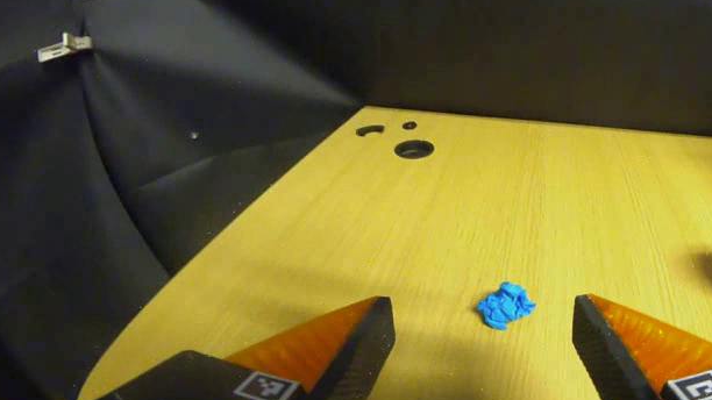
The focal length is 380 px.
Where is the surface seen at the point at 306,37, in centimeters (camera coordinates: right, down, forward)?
(-9.0, -27.1, 52.0)

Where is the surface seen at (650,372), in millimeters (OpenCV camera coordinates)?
(77, 64, 73)

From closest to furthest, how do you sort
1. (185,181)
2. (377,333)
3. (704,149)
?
1. (377,333)
2. (704,149)
3. (185,181)

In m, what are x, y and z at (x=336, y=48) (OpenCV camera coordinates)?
(-0.040, -0.253, 0.521)

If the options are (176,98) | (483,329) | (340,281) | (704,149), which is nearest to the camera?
(483,329)

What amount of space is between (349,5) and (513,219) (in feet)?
1.261

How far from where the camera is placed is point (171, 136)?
58.5 cm

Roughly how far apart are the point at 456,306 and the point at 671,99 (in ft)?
1.465

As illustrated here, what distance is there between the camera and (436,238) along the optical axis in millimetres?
349

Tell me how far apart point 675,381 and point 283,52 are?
24.44 inches

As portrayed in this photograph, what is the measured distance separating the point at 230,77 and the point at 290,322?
0.460 meters

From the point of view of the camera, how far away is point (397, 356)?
0.245m

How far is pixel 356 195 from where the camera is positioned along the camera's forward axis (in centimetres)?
42.9

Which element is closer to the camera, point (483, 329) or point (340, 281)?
point (483, 329)

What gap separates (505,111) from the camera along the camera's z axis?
509 mm

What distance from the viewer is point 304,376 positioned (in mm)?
103

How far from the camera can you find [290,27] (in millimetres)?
512

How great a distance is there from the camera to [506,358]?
22.5 cm

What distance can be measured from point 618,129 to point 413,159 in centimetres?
33.8

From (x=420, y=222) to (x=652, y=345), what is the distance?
0.953 feet

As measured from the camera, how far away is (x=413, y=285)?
30.3 cm

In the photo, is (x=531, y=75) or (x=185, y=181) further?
(x=185, y=181)

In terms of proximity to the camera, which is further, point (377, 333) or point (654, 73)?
point (654, 73)
